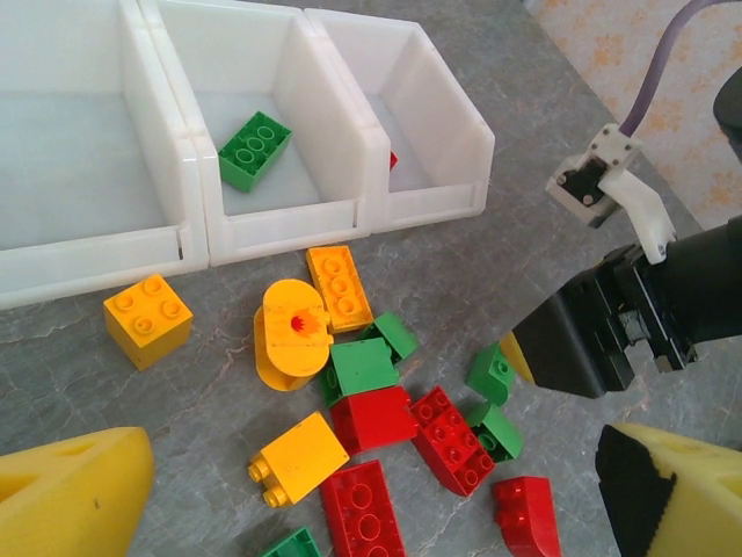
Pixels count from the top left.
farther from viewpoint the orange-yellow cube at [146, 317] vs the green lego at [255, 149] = green lego
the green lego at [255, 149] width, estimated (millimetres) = 35
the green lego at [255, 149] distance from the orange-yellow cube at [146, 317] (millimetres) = 168
